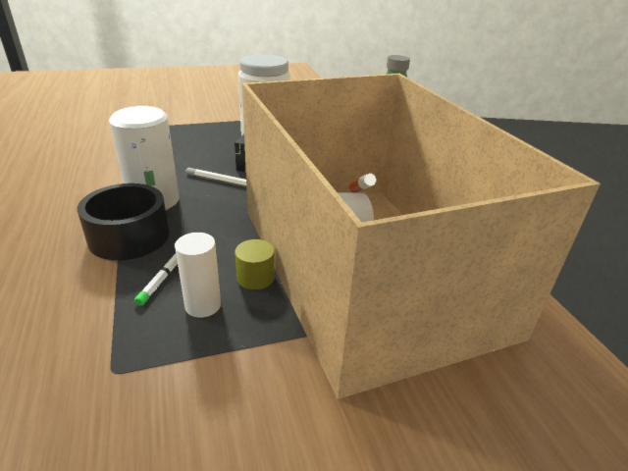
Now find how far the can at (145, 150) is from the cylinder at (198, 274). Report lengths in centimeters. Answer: Roughly 20.7cm.
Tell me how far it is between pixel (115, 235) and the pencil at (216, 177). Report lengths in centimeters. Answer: Roughly 20.7cm.
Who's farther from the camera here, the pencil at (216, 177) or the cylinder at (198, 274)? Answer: The pencil.
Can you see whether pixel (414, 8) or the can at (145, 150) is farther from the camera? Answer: Pixel (414, 8).
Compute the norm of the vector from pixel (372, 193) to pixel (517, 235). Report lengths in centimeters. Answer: Roughly 32.7cm.
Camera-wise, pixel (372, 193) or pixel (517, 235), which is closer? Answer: Pixel (517, 235).
